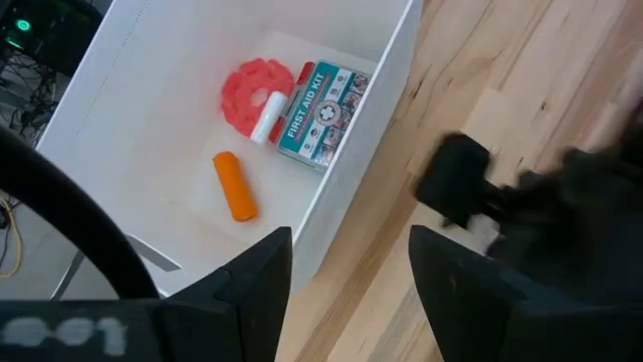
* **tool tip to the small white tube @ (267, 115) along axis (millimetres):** 364
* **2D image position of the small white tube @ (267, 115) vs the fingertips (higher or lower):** higher
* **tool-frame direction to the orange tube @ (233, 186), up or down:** down
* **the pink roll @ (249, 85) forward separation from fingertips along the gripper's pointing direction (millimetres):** 421
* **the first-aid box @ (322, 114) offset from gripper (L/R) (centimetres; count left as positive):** +1.4
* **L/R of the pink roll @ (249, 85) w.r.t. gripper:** left
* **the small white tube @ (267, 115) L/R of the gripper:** left
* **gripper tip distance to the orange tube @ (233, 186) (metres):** 0.385
